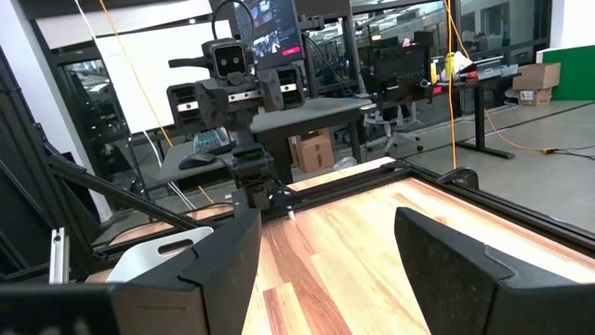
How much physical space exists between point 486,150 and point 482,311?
3.554m

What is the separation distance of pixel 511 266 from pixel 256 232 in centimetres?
6.6

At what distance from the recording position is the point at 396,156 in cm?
352.4

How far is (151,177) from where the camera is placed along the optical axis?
3.258 meters

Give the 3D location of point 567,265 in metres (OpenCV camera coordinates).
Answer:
(0.333, 0.124, 0.374)

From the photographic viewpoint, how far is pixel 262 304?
414 mm

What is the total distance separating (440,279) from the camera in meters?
0.076

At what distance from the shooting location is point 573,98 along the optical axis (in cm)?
410.5

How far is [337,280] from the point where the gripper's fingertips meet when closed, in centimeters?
35.6

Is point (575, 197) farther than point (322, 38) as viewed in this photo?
No

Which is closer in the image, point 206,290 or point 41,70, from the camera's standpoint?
point 206,290

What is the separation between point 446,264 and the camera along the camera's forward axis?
0.240 ft

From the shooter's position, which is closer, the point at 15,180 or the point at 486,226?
the point at 486,226

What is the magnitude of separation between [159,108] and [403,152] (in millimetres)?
2741

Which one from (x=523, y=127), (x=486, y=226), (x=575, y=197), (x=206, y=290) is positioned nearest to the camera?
(x=206, y=290)

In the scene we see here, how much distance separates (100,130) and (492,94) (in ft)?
17.837

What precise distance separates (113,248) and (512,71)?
3157 mm

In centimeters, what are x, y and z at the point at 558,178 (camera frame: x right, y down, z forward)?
(197.7, 8.4, 230.0)

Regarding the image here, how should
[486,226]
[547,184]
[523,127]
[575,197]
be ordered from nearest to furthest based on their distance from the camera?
[486,226] < [575,197] < [547,184] < [523,127]

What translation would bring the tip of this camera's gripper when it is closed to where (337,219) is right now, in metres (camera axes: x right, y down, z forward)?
(0.057, 0.085, 0.490)

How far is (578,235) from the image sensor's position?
1.342ft

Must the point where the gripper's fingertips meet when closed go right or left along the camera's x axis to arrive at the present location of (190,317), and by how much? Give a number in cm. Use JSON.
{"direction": "left", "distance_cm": 3.1}

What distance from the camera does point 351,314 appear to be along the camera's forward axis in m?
0.372

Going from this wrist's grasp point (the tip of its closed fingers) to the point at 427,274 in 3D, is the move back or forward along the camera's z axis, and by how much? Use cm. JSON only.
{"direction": "back", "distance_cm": 2.7}

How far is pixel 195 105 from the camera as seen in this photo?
424 millimetres

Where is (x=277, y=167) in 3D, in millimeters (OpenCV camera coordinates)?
(-90, -1, 1056)

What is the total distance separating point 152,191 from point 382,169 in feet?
10.358
